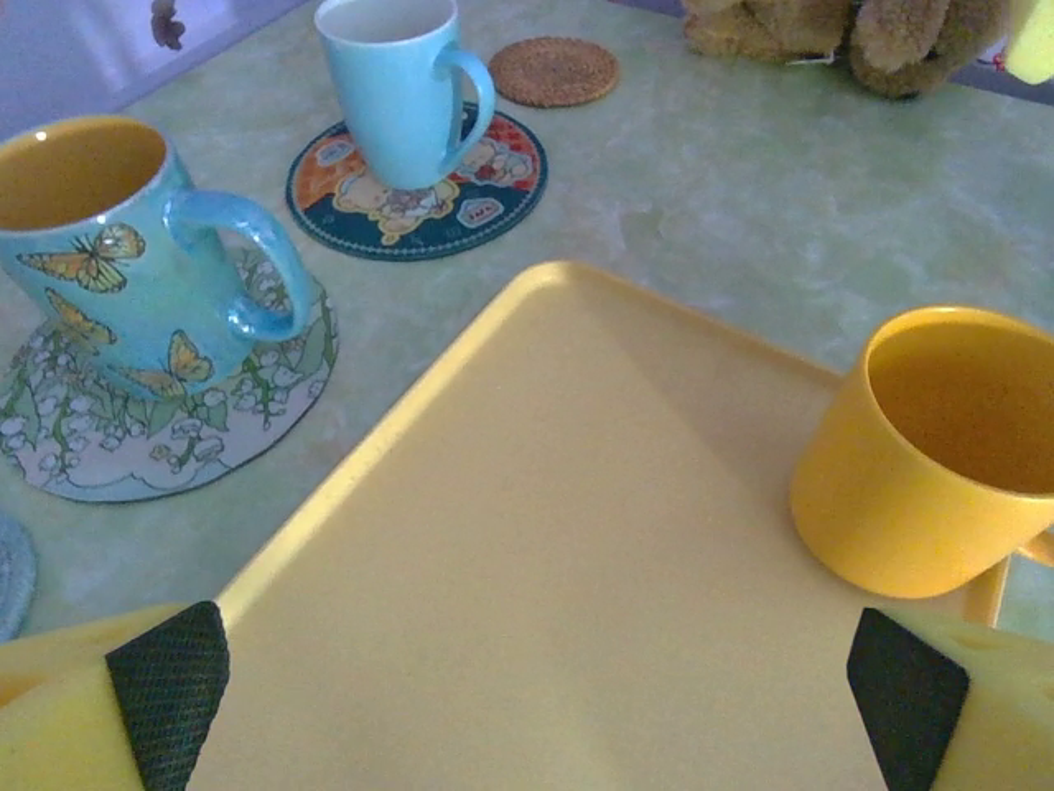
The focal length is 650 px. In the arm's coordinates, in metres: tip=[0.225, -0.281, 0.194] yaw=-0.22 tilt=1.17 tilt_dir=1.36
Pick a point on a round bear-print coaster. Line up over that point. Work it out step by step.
Round bear-print coaster: pixel (364, 218)
Spot straight below the gripper: (548, 771)
Offset right in the image ≈ -0.120 m
Offset up in the image ≈ 0.314 m
Image right, in the arm's axes = (cos(yaw), sin(yaw)) = (cos(-0.22), sin(-0.22)) = (0.976, -0.218)
Image up, in the arm's axes = (-sin(yaw), cos(yaw)) = (0.218, 0.976)
Move = offset right × image right + offset up × image up = -0.120 × (0.976, -0.218) + 0.314 × (0.218, 0.976) = (-0.049, 0.333) m
Target = tip + move = (0.225, -0.281) + (-0.049, 0.333) = (0.176, 0.052) m
Length of the move = √((-0.049)² + 0.333²) = 0.337 m
Already lined up (within 0.02 m)? 0.337 ≥ 0.02, so no
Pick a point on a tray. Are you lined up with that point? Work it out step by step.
Tray: pixel (550, 584)
Spot straight below the gripper: (548, 771)
Offset right in the image ≈ 0.002 m
Offset up in the image ≈ 0.070 m
Image right, in the arm's axes = (cos(yaw), sin(yaw)) = (cos(-0.22), sin(-0.22)) = (0.976, -0.218)
Image up, in the arm's axes = (-sin(yaw), cos(yaw)) = (0.218, 0.976)
Move = offset right × image right + offset up × image up = 0.002 × (0.976, -0.218) + 0.070 × (0.218, 0.976) = (0.017, 0.068) m
Target = tip + move = (0.225, -0.281) + (0.017, 0.068) = (0.242, -0.213) m
Length of the move = √(0.017² + 0.068²) = 0.070 m
Lined up (within 0.02 m)? 0.070 ≥ 0.02, so no
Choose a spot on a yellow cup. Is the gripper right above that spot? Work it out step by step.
Yellow cup: pixel (924, 482)
Spot straight below the gripper: (548, 771)
Offset right in the image ≈ 0.122 m
Offset up in the image ≈ 0.070 m
Image right, in the arm's axes = (cos(yaw), sin(yaw)) = (cos(-0.22), sin(-0.22)) = (0.976, -0.218)
Image up, in the arm's axes = (-sin(yaw), cos(yaw)) = (0.218, 0.976)
Move = offset right × image right + offset up × image up = 0.122 × (0.976, -0.218) + 0.070 × (0.218, 0.976) = (0.134, 0.042) m
Target = tip + move = (0.225, -0.281) + (0.134, 0.042) = (0.359, -0.239) m
Length of the move = √(0.134² + 0.042²) = 0.140 m
Lined up (within 0.02 m)? 0.140 ≥ 0.02, so no
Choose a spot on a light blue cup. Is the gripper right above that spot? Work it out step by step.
Light blue cup: pixel (397, 61)
Spot straight below the gripper: (548, 771)
Offset right in the image ≈ -0.081 m
Offset up in the image ≈ 0.329 m
Image right, in the arm's axes = (cos(yaw), sin(yaw)) = (cos(-0.22), sin(-0.22)) = (0.976, -0.218)
Image up, in the arm's axes = (-sin(yaw), cos(yaw)) = (0.218, 0.976)
Move = offset right × image right + offset up × image up = -0.081 × (0.976, -0.218) + 0.329 × (0.218, 0.976) = (-0.007, 0.339) m
Target = tip + move = (0.225, -0.281) + (-0.007, 0.339) = (0.218, 0.058) m
Length of the move = √((-0.007)² + 0.339²) = 0.339 m
Lined up (within 0.02 m)? 0.339 ≥ 0.02, so no
